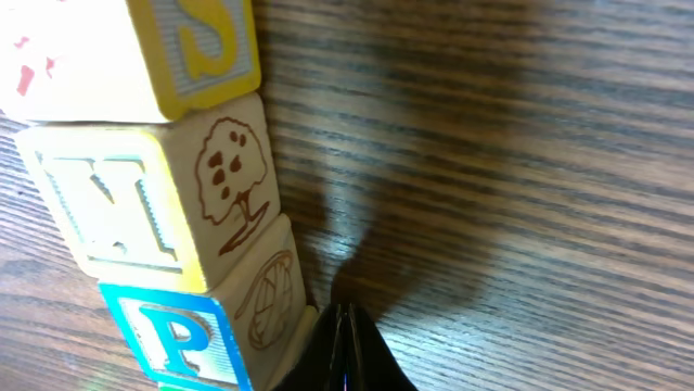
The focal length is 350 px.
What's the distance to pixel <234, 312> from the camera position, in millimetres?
66 mm

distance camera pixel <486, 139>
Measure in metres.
0.065 m

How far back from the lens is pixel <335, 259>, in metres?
0.088 m

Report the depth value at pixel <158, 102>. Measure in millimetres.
47 mm

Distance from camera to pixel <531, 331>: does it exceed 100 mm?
no

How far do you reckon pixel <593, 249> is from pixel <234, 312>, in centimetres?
7.1 cm

